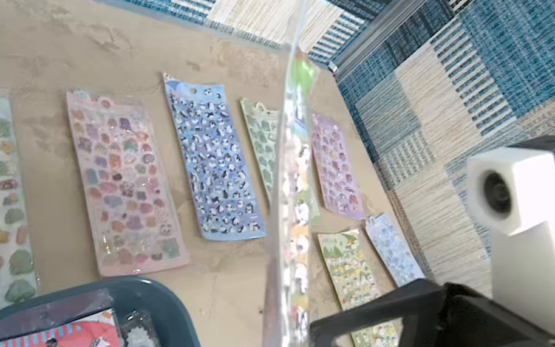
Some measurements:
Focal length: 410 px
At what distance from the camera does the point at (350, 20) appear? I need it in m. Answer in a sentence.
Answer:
The distance between the lens and the point at (350, 20) is 0.820 m.
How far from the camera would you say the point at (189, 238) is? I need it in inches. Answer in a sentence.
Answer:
From where the picture was taken, the point at (189, 238) is about 17.7 in away.
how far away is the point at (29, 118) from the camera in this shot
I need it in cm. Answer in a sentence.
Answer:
Looking through the camera, the point at (29, 118) is about 40.1 cm away.
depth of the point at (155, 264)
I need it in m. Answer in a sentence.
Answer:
The camera sees the point at (155, 264) at a depth of 0.406 m.
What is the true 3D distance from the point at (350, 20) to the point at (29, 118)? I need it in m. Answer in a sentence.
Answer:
Between the point at (350, 20) and the point at (29, 118), the distance is 0.613 m.
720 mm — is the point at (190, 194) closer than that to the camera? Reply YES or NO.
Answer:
YES
